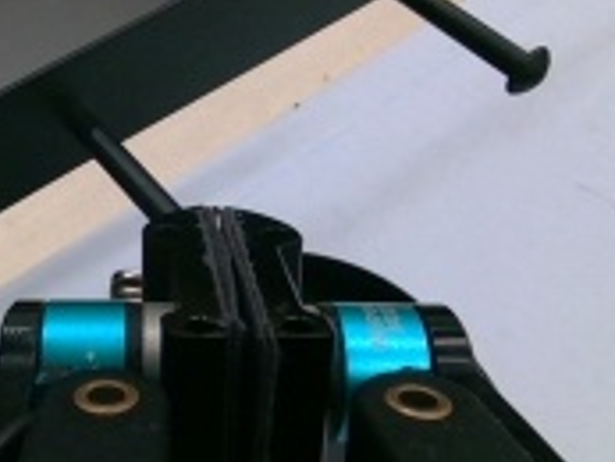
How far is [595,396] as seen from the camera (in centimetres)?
32.1

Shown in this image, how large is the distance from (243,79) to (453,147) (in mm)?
105

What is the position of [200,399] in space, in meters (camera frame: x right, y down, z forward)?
(-0.012, 0.018, 0.083)

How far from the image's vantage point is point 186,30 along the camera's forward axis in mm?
131

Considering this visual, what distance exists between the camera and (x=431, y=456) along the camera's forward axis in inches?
2.67

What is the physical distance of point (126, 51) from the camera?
0.124m

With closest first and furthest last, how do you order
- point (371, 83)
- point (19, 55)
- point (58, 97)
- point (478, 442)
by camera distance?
1. point (478, 442)
2. point (58, 97)
3. point (371, 83)
4. point (19, 55)

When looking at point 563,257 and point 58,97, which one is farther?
point 563,257

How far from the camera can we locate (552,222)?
0.363 m

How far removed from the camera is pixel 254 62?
150 millimetres

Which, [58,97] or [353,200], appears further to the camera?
[353,200]

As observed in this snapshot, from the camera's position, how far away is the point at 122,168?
0.116 meters

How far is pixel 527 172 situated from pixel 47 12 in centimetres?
115.1

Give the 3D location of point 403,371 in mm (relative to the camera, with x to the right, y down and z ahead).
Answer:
(9, 14, 80)

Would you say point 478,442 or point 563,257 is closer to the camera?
point 478,442

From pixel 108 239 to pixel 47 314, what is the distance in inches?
9.57

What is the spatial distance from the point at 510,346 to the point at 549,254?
50mm

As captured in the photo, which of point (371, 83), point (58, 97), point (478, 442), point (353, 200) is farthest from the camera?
point (371, 83)

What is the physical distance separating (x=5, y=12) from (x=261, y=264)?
4.498 feet

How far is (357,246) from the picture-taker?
1.110 feet

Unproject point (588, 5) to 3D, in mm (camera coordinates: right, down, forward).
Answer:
(142, -118, 444)

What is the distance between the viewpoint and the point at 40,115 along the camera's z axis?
118 millimetres
